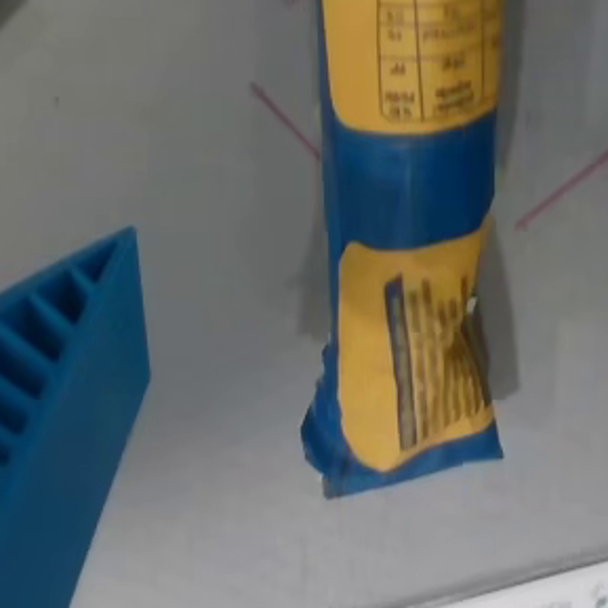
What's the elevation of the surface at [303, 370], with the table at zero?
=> 0.000 meters.
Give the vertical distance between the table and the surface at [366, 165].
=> 0.030 meters.
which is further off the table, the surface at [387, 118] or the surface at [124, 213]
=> The surface at [387, 118].
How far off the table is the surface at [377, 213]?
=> 0.031 meters.
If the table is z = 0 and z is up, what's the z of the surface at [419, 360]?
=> 0.031 meters.
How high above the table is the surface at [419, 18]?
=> 0.034 meters.
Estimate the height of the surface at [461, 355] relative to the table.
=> 0.027 meters.
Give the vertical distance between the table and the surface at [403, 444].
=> 0.029 meters.
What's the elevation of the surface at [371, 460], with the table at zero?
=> 0.028 meters.
